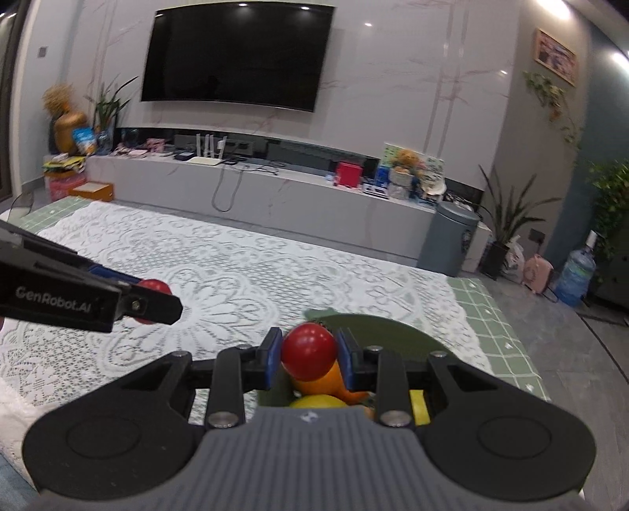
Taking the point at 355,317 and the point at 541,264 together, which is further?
the point at 541,264

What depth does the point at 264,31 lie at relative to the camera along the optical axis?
51.72 inches

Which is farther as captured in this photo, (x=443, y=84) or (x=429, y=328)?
(x=443, y=84)

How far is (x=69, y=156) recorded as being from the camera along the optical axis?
160.0cm

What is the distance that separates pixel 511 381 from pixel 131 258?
64.6 centimetres

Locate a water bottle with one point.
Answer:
[576, 273]

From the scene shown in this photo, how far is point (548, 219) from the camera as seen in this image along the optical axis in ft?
5.553

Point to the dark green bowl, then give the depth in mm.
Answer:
[389, 330], 292 mm

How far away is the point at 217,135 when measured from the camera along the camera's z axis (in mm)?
1727

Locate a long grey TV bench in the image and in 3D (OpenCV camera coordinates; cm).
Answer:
[275,193], at (-18.8, -40.0, 161.4)

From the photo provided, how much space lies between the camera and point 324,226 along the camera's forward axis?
1671 mm

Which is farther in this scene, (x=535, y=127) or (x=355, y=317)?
(x=535, y=127)

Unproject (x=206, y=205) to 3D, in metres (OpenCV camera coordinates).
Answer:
(-0.620, -0.356, 1.683)

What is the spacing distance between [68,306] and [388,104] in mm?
1851

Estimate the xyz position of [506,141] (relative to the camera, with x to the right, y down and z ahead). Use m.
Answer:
(1.311, -0.823, 1.517)

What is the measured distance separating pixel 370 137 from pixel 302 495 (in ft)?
6.076

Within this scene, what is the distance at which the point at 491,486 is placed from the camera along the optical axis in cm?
3.2

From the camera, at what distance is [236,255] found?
524 mm

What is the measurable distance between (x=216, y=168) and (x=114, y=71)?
1.306m

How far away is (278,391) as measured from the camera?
237 millimetres

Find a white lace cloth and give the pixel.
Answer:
(244, 275)

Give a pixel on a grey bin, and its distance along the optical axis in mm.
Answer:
(450, 240), 1376 mm
